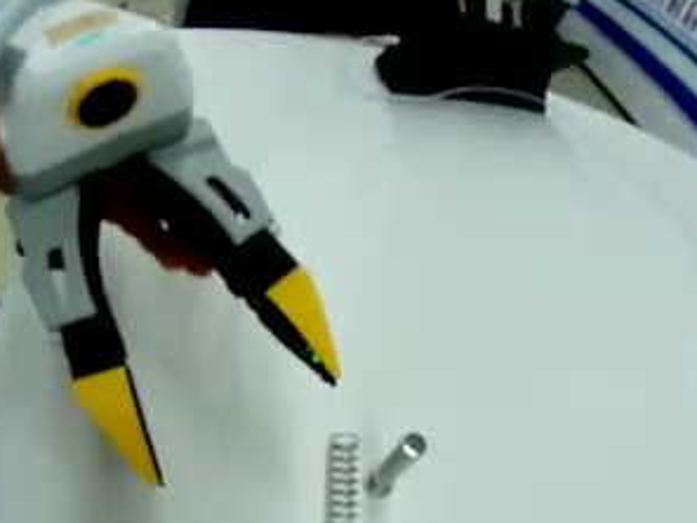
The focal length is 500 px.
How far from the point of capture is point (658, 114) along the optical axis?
97.23 inches

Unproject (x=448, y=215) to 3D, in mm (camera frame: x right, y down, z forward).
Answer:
(83, -40, 409)

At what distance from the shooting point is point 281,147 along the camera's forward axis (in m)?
0.427

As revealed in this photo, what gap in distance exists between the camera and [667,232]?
0.508 metres

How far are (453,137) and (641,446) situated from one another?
343mm

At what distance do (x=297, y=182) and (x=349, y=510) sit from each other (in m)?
0.258

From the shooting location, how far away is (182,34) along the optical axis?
23.06 inches

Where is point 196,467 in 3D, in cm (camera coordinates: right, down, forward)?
(-7.8, 10.3, 22.8)

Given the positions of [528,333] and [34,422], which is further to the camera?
[528,333]

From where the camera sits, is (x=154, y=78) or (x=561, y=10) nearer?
(x=154, y=78)

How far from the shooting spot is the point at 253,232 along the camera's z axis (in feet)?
0.662

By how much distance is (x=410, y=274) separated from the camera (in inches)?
13.86

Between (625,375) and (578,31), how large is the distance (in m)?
3.824

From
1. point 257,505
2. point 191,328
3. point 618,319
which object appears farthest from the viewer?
point 618,319

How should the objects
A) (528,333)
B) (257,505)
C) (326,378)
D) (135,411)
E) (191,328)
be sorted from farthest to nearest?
(528,333), (191,328), (257,505), (326,378), (135,411)

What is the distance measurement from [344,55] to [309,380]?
46.6 centimetres

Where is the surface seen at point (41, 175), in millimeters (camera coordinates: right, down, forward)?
(-114, -40, 162)

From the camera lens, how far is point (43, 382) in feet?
0.789

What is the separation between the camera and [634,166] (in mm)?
599

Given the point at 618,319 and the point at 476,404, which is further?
the point at 618,319

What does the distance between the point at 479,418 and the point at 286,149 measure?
0.898ft

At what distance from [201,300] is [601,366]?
290mm

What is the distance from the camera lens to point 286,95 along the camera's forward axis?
1.628ft
